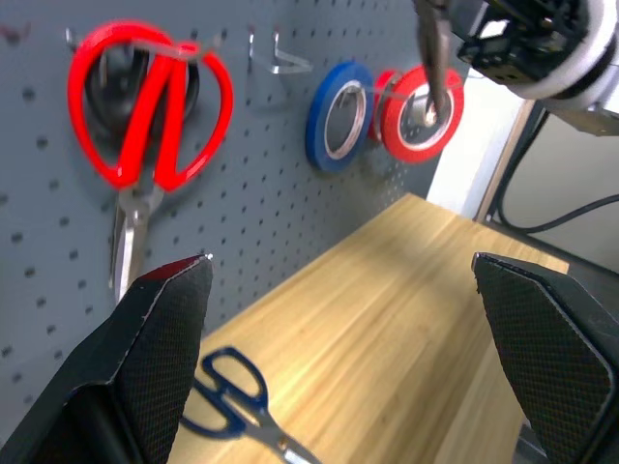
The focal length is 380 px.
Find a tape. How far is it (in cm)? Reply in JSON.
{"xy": [346, 81], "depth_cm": 35.6}
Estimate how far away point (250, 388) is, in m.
0.346
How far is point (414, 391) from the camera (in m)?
0.363
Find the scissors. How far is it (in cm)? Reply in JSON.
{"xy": [267, 432], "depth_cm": 31.1}
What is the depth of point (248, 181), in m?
0.327
